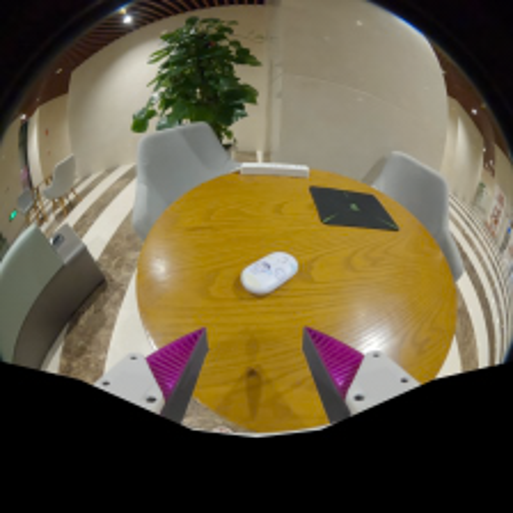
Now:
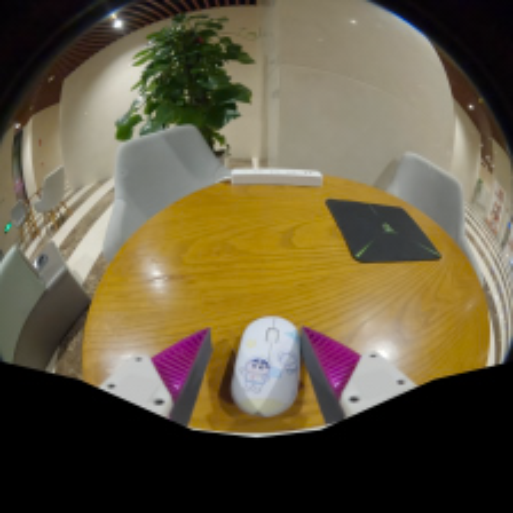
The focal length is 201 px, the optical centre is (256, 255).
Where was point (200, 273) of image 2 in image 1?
[223, 226]
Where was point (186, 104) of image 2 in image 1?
[198, 101]
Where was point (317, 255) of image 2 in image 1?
[297, 219]
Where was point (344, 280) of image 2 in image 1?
[313, 233]
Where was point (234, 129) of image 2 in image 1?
[240, 123]
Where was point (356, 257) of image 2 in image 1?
[323, 221]
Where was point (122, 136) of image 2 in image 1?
[138, 128]
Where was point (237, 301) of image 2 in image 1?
[246, 239]
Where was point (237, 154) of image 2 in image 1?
[242, 147]
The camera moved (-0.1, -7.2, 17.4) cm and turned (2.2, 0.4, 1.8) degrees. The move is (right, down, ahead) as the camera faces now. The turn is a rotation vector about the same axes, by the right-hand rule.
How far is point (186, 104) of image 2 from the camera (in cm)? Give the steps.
In image 1: (198, 101)
Lens distortion: too large to triangulate
Estimated depth ≈ 105.8 cm
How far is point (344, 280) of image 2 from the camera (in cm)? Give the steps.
In image 1: (313, 233)
Lens distortion: too large to triangulate
Estimated depth ≈ 25.9 cm
